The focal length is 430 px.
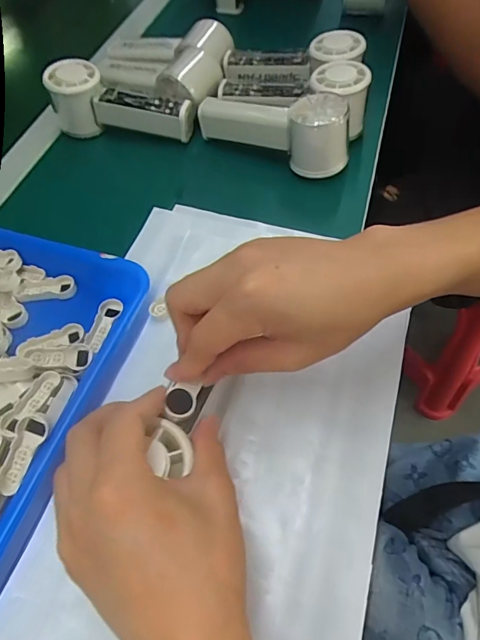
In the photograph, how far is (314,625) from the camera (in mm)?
235

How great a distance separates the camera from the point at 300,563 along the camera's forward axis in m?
0.249

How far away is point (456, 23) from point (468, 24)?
12 millimetres

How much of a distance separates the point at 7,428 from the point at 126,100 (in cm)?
35.2

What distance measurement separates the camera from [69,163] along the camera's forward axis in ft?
1.651

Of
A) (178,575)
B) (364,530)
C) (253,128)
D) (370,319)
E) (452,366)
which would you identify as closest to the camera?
(178,575)

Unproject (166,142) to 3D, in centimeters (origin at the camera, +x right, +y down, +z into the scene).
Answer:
(-8.0, -19.3, 47.1)

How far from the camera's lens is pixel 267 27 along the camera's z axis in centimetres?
63.1

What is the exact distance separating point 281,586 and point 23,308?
0.912 ft

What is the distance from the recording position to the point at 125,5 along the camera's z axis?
4.280ft

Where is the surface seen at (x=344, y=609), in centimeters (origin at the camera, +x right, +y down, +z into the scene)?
(5.8, 16.0, 23.9)

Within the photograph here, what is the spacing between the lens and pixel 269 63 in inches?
19.25

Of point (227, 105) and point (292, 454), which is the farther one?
point (227, 105)

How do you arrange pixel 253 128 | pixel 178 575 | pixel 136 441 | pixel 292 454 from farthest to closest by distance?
pixel 253 128
pixel 292 454
pixel 136 441
pixel 178 575

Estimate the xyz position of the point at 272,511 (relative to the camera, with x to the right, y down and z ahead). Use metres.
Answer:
(0.020, 0.117, 0.264)

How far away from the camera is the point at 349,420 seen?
0.292 metres

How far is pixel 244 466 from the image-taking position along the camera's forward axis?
0.281 metres

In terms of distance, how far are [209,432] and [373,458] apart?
0.357 ft

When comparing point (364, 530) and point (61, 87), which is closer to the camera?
point (364, 530)

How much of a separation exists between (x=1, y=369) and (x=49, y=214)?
291mm

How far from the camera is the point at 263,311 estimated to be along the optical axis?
0.206 metres

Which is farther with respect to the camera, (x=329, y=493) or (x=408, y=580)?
(x=408, y=580)
